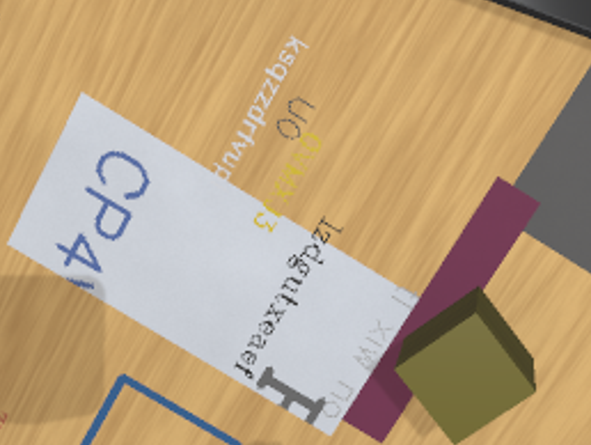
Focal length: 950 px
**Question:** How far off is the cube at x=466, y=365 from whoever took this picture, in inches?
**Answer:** 8.7 in

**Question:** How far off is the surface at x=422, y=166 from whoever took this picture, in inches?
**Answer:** 9.3 in

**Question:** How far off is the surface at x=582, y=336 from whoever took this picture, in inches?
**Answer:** 9.3 in

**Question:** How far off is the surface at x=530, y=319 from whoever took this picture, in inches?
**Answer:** 9.4 in

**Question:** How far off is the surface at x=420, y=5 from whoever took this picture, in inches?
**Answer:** 9.1 in

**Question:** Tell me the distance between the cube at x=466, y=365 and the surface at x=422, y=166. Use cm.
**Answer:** 5.2 cm

